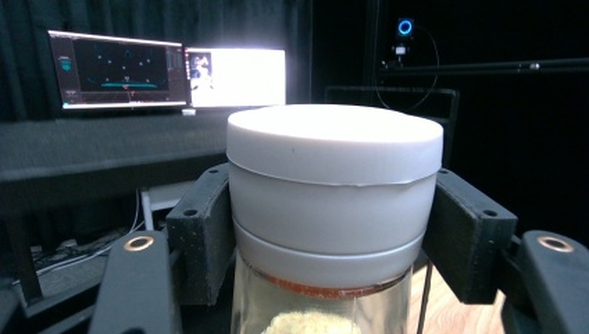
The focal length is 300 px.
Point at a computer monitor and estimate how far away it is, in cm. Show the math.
Pixel: (120, 73)
Edge pixels: (118, 38), (118, 109)
Size in the image = 109 − 38 = 71 px
Real size ≈ 44.8 cm
Distance = focal length × real size / size in the image = 300 × 44.8 / 71 = 189.3 cm
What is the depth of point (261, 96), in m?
2.051
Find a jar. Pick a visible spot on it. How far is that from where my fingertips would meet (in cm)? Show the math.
Where the fingertips would meet: at (320, 187), depth ≈ 11.4 cm
Jar: at (334, 164), depth ≈ 6.3 cm
Forward = object depth − fingertip depth = 6.3 − 11.4 = -5.1 cm
Right of the fingertips ≈ -0.1 cm
Down from the fingertips ≈ -0.8 cm
Distance = √(forward² + right² + down²) = √((-5.1)² + (-0.1)² + (-0.8)²) = 5.2 cm
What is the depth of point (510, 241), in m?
0.070
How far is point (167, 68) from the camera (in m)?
2.118
